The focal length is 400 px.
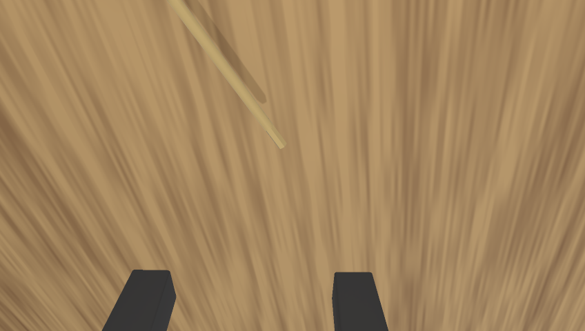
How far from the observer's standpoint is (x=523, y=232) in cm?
20.3

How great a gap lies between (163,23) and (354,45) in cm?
6.9

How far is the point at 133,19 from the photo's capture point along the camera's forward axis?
0.469 feet

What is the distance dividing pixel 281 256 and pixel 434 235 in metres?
0.080

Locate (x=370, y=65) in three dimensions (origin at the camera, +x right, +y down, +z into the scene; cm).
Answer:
(2.9, -3.8, 15.2)

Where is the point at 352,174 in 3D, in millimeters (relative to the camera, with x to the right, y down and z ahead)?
(27, 4, 182)

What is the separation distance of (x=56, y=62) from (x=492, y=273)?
232 millimetres

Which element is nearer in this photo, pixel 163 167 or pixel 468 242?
pixel 163 167

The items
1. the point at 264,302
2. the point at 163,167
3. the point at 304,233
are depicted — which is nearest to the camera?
the point at 163,167

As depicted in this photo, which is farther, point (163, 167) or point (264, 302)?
point (264, 302)

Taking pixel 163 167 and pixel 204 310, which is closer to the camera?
pixel 163 167

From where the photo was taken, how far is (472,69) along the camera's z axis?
0.153m

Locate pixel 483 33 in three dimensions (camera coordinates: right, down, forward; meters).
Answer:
(0.069, -0.047, 0.145)

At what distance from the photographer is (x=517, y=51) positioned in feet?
0.487

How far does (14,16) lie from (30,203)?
0.092 metres

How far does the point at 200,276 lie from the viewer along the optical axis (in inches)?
8.86

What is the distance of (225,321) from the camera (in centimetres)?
25.0

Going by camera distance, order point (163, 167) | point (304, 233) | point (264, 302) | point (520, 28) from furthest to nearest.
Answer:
point (264, 302), point (304, 233), point (163, 167), point (520, 28)

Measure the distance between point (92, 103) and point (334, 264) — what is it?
0.141 m

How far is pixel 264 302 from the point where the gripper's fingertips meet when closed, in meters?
0.143

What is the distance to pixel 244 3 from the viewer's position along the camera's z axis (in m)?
0.139

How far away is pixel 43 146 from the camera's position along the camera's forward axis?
0.573ft

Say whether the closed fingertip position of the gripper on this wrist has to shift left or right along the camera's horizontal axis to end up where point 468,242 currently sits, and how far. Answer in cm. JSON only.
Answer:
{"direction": "right", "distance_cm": 10.1}

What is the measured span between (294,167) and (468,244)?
0.334 ft

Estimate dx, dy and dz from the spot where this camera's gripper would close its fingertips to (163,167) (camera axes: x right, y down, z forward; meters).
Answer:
(-0.048, -0.030, 0.077)

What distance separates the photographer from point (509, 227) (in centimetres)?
20.1

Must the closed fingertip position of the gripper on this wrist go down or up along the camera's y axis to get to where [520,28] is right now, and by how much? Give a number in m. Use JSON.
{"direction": "up", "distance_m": 0.080}
